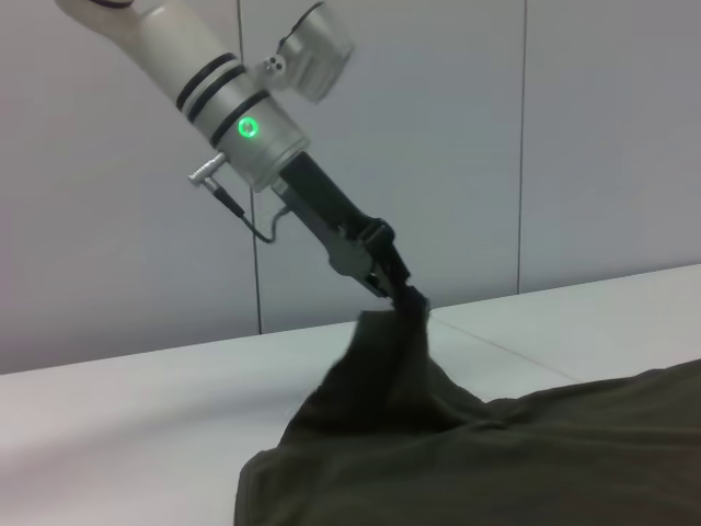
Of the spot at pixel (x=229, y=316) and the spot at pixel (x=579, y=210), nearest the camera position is the spot at pixel (x=229, y=316).
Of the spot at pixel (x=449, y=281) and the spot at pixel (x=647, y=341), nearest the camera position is the spot at pixel (x=647, y=341).
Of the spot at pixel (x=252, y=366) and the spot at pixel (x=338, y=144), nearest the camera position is the spot at pixel (x=252, y=366).
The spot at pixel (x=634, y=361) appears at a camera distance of 69.0 cm.
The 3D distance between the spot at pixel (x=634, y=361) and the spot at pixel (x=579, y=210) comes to 39.5 cm.
